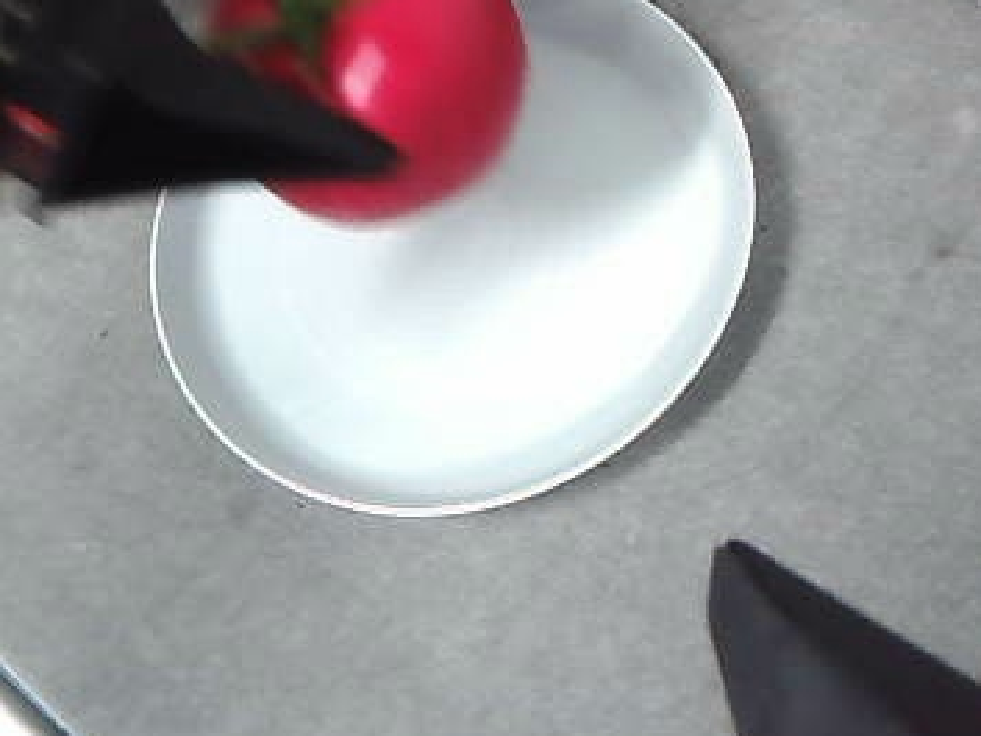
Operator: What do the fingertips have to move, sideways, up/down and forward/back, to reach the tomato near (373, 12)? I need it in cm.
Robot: Looks like 0.9cm to the right, 2.7cm up and 18.5cm forward.
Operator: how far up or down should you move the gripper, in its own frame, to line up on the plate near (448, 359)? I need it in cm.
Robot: The up/down offset of the plate near (448, 359) from the tool axis, in the end effector's frame, is 8.4cm down.
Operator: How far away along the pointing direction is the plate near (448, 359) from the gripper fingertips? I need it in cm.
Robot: About 23.7cm.
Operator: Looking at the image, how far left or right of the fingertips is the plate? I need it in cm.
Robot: Something like 3.5cm to the right.
